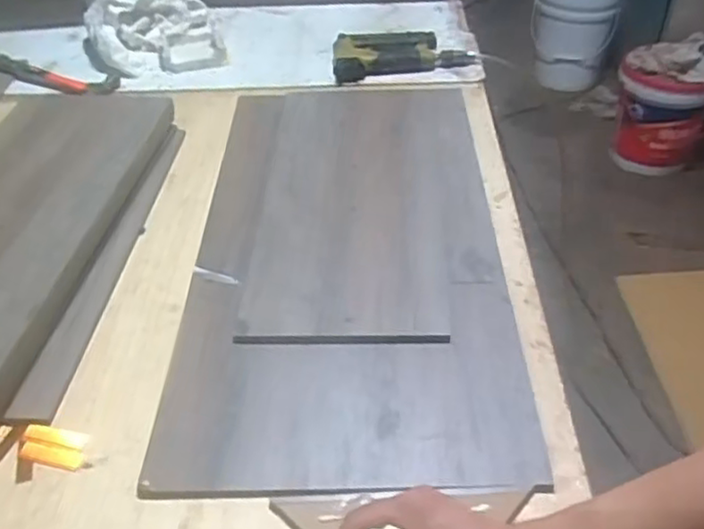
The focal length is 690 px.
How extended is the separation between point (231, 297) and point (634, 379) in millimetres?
1356

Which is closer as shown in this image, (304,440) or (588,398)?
(304,440)

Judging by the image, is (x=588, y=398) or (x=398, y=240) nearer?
(x=398, y=240)

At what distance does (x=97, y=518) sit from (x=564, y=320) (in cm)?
154.0

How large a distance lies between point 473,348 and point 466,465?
143mm

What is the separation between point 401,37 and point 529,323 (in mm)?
769

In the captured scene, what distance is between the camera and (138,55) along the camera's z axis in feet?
4.32

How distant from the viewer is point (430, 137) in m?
1.04

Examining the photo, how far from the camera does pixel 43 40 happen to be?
4.787 ft

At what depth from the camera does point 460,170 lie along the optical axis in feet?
3.12

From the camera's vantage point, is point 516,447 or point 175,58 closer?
point 516,447

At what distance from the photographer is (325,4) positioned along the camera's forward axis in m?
1.57

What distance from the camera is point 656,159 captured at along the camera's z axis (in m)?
2.45

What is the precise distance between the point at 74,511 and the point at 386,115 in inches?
28.62

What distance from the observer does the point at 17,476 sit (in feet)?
2.11

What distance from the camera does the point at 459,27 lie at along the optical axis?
4.615 feet

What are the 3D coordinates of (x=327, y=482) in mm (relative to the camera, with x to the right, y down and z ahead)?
(-22, 195, 616)

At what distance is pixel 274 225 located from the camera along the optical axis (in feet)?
2.85

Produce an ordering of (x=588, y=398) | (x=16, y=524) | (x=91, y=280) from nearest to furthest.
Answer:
(x=16, y=524) → (x=91, y=280) → (x=588, y=398)

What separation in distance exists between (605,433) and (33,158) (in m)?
1.43

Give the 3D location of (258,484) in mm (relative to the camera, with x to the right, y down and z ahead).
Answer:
(-84, 199, 618)

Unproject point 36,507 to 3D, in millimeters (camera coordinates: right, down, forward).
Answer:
(-285, 219, 619)

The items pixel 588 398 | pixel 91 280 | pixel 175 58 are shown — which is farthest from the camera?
pixel 588 398
